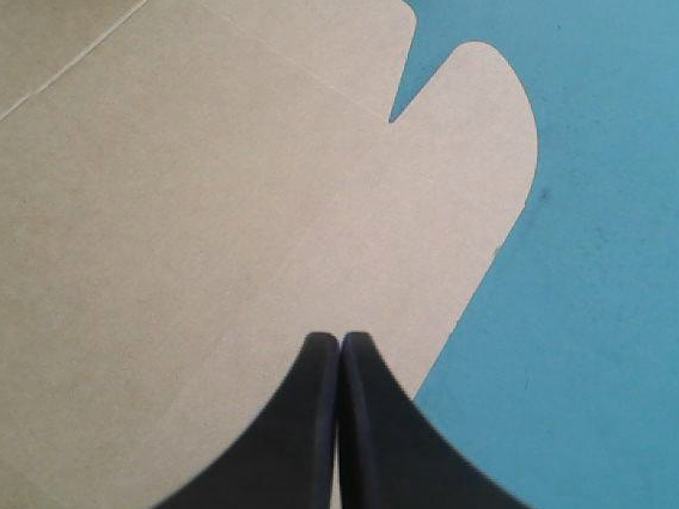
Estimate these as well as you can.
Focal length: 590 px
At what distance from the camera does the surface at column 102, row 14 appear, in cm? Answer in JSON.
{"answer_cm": 37.3}
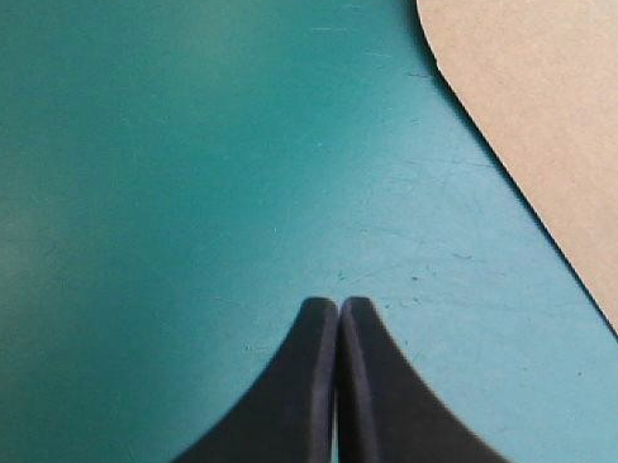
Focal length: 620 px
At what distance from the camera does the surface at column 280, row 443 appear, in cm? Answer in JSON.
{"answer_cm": 7.4}
